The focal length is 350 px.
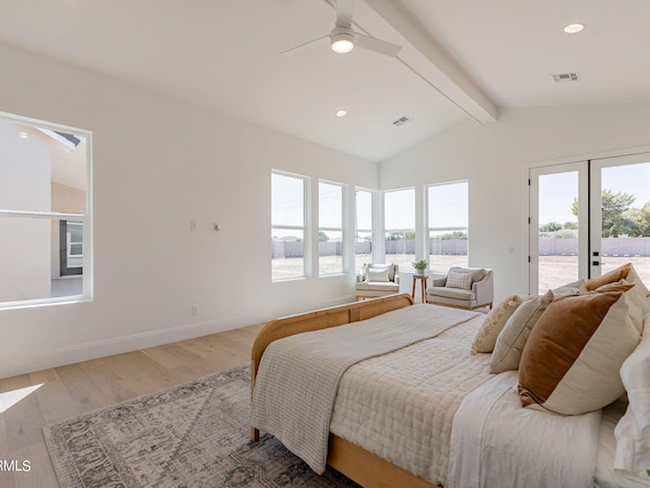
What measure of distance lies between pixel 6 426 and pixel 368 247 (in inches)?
232

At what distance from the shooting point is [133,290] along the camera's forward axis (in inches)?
146

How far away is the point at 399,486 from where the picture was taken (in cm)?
138

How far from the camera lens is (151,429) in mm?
2170

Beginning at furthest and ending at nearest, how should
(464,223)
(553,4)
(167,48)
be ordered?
(464,223), (167,48), (553,4)

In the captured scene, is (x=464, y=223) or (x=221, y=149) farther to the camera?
(x=464, y=223)

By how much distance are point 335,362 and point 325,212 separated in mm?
4629

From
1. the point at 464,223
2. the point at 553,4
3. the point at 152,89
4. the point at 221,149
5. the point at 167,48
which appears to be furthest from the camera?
the point at 464,223

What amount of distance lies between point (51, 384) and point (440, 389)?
3.13m

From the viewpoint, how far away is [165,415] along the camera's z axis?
2340 mm

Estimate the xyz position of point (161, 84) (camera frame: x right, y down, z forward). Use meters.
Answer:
(-1.78, -1.74, 3.70)

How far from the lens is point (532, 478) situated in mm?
1053

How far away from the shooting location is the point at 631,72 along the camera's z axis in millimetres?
3608

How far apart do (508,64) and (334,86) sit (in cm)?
194

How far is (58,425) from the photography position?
2183mm

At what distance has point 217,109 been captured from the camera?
4.36 meters

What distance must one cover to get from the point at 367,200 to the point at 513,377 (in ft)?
19.0

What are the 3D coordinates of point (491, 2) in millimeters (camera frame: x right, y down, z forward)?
(1309, -1899, 2765)

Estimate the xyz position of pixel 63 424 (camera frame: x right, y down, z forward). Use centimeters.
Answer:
(-171, 118, 220)

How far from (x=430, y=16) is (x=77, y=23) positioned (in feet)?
9.75

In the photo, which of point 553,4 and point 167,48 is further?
point 167,48

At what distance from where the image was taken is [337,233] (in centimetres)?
644

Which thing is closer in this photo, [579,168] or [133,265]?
[133,265]
